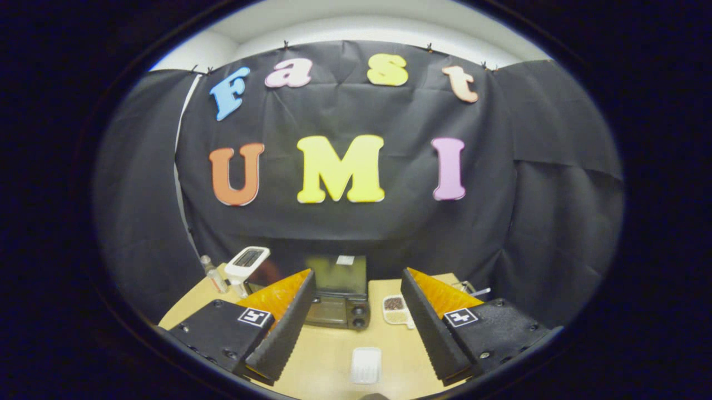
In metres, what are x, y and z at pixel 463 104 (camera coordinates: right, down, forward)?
(0.504, -0.552, 0.637)

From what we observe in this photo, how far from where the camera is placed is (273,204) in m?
0.709

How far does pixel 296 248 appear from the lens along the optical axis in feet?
2.405

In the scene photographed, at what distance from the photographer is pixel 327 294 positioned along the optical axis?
36.9cm

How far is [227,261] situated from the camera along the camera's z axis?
0.708 metres

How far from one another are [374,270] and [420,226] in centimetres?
30.9

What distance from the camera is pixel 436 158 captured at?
0.688m

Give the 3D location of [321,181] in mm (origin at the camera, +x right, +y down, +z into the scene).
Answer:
(-163, -97, 720)

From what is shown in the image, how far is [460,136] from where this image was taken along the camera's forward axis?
26.11 inches

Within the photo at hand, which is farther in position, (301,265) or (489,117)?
(489,117)

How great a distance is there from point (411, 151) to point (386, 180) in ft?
0.581

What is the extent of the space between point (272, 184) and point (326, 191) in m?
0.242

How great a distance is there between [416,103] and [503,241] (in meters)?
0.943

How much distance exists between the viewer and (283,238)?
725 millimetres

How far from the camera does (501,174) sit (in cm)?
68.9

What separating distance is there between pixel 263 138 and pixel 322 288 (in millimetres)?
713

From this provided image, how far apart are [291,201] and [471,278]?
3.444 ft

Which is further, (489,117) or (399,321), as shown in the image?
(489,117)

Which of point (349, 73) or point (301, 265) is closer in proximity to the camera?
point (301, 265)

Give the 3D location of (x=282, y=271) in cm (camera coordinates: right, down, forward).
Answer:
(-23.2, 23.4, 45.3)

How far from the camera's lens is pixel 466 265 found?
30.33 inches
